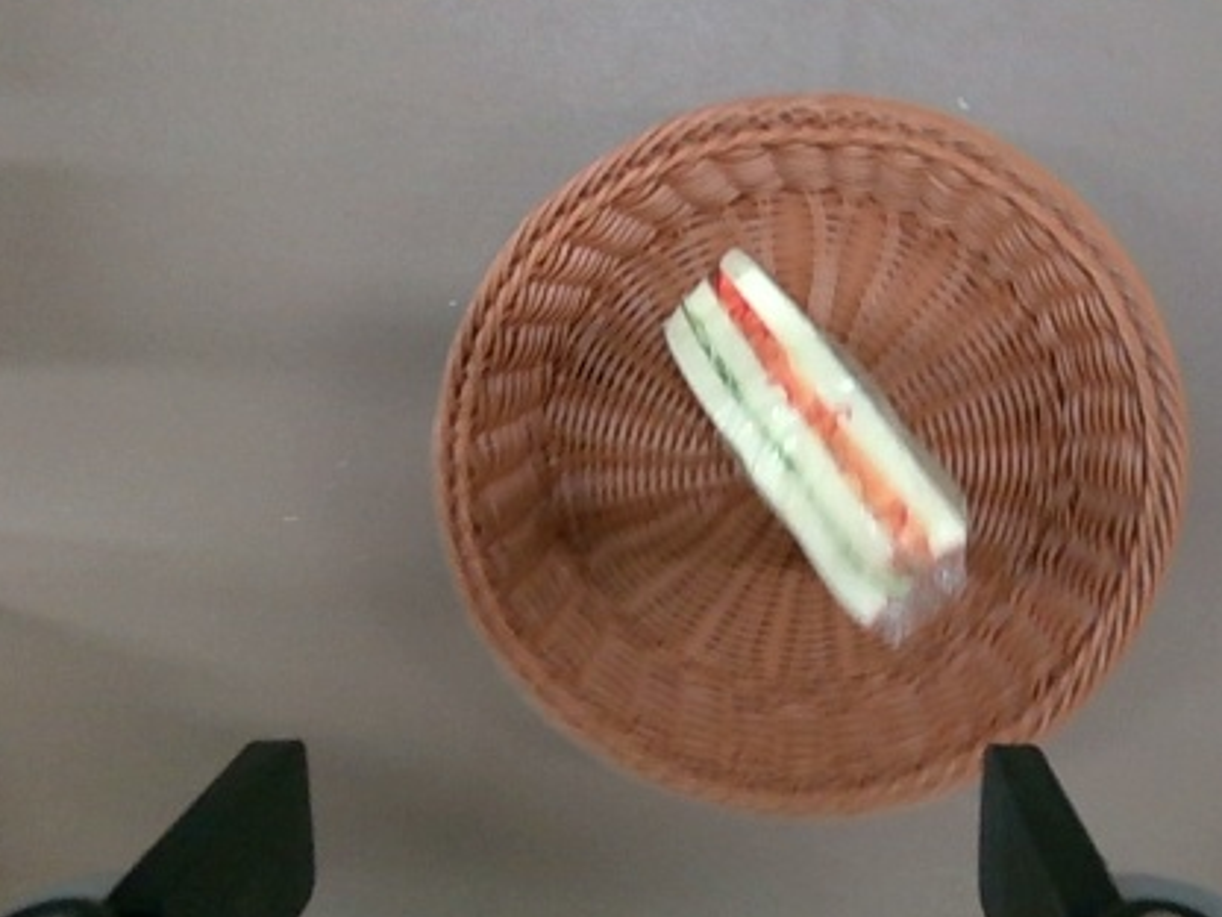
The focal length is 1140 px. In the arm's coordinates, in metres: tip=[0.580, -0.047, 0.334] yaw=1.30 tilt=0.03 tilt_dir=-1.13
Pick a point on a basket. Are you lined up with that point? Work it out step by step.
Basket: at (630, 577)
Going straight down, the gripper lands at: (720, 402)
Error right in the picture ~ -0.044 m
Error up in the picture ~ -0.090 m
Picture right, in the arm's axes = (cos(yaw), sin(yaw)) = (cos(1.30), sin(1.30)) = (0.267, 0.964)
Picture up, in the arm's axes = (-sin(yaw), cos(yaw)) = (-0.964, 0.267)
Move = error right * picture right + error up * picture up = -0.044 * (0.267, 0.964) + (-0.090) * (-0.964, 0.267) = (0.075, -0.066) m
Target = tip + move = (0.580, -0.047) + (0.075, -0.066) = (0.655, -0.113) m
Length of the move = sqrt(0.075**2 + (-0.066)**2) = 0.100 m
Lined up (within 0.02 m)? 0.100 >= 0.02, so no
